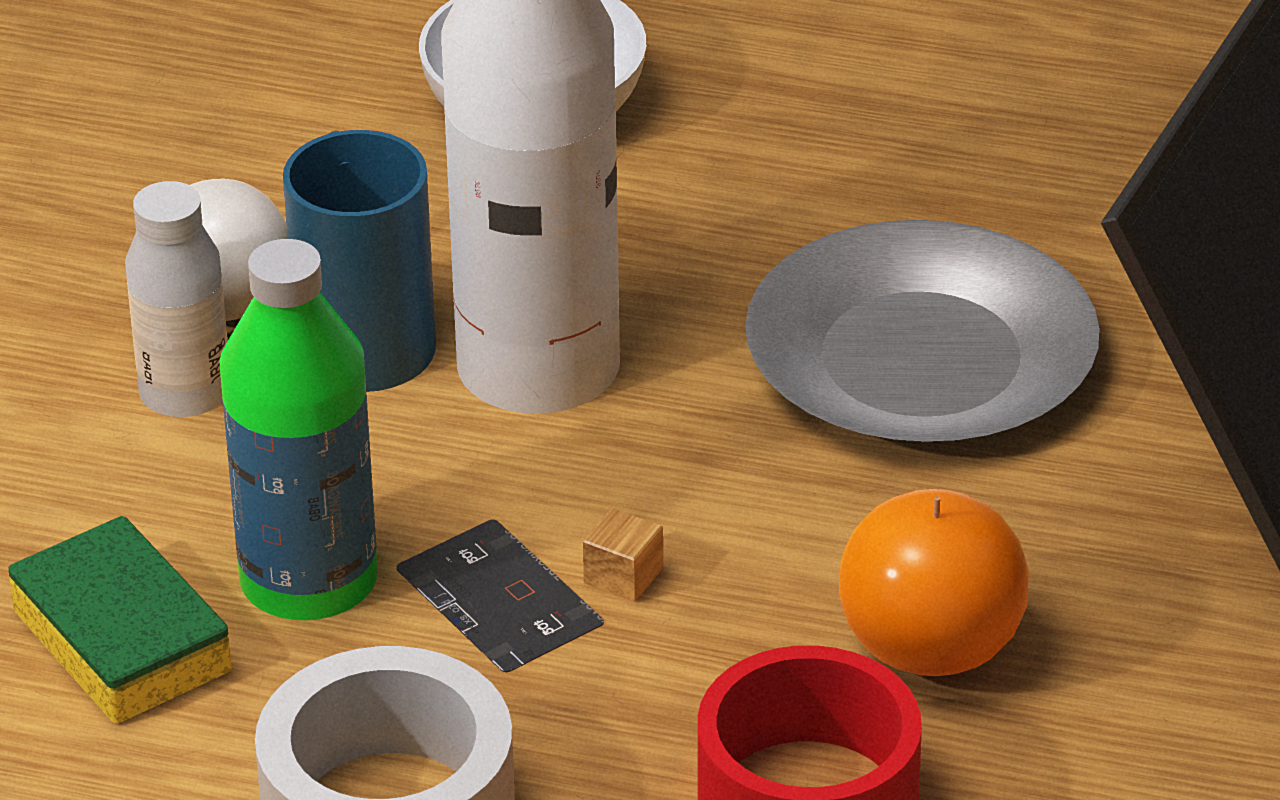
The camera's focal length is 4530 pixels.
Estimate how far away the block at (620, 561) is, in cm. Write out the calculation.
Physical size: about 3.5 cm
Endpoints: (609, 592), (637, 517)
Size in the image = sqrt((637 - 609)^2 + (592 - 517)^2) = 80 px
Depth = focal length * physical size / size in the image = 4530 * 3.5 / 80 = 198.2 cm
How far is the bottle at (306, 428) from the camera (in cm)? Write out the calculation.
Physical size: about 6.1 cm
Endpoints: (226, 435), (368, 424)
Size in the image = sqrt((368 - 226)^2 + (435 - 424)^2) = 142 px
Depth = focal length * physical size / size in the image = 4530 * 6.1 / 142 = 194.6 cm
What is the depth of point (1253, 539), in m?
2.004
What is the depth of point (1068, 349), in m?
2.085
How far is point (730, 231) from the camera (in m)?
2.180
